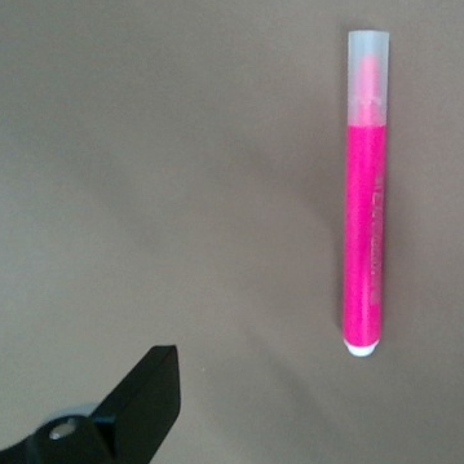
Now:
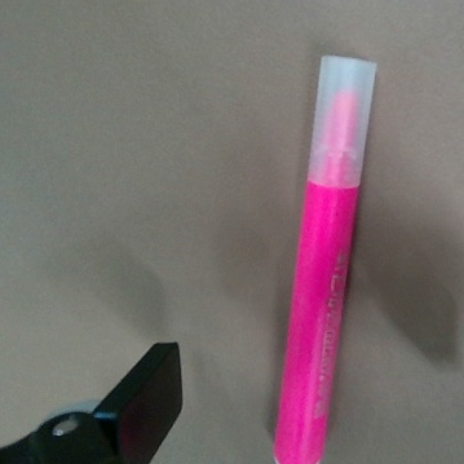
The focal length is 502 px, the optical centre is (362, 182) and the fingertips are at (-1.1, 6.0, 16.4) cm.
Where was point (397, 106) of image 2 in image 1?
[408, 63]
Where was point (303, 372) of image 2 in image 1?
[358, 267]
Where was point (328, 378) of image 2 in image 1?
[378, 274]
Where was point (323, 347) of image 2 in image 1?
[372, 248]
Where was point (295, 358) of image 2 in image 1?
[351, 258]
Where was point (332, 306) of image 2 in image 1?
[375, 217]
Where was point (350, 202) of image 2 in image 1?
[381, 136]
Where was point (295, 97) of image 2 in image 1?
[332, 65]
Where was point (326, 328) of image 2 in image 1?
[372, 234]
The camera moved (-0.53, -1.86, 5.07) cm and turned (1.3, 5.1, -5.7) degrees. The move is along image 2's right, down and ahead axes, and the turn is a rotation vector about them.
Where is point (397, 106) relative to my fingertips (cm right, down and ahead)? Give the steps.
Match in image 1: (408, 63)
Lens distortion: small
Corrected for the turn = (408, 63) rotated by (-1.3, -5.1, 5.7) degrees = (374, 78)
Parallax in y = 78 - 106 = -28 px
Pixels from centre = 78 - 182 = -104 px
Depth = (focal length * move down - pixels from centre * move ahead) / parallax = (502 * (-1.86) - (-104) * 5.07) / (-28) = (-933.72 - (-527.28)) / (-28) = -406.44 / (-28) = 14.5 cm
Right of the camera = (x - centre x) * depth / focal length = (397 - 362) * 14.5 / 502 = 1.0 cm
Down from the camera = (y - centre y) * depth / focal length = (106 - 182) * 14.5 / 502 = -2.2 cm
Offset = (right, down, depth) - fingertips = (1.0, -2.2, 14.5) - (-1.1, 6.0, 16.4) = (2.1, -8.2, -1.9) cm
Would the fingertips close on that exact spot? no
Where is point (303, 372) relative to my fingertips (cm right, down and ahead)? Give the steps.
Match in image 1: (358, 267)
Lens distortion: small
Corrected for the turn = (358, 267) rotated by (-1.3, -5.1, 5.7) degrees = (304, 276)
Parallax in y = 276 - 372 = -96 px
Pixels from centre = 276 - 182 = 94 px
Depth = (focal length * move down - pixels from centre * move ahead) / parallax = (502 * (-1.86) - 94 * 5.07) / (-96) = (-933.72 - 476.58) / (-96) = -1410.3 / (-96) = 14.7 cm
Right of the camera = (x - centre x) * depth / focal length = (303 - 362) * 14.7 / 502 = -1.7 cm
Down from the camera = (y - centre y) * depth / focal length = (372 - 182) * 14.7 / 502 = 5.6 cm
Offset = (right, down, depth) - fingertips = (-1.7, 5.6, 14.7) - (-1.1, 6.0, 16.4) = (-0.6, -0.4, -1.7) cm
Would the fingertips close on that exact spot? yes
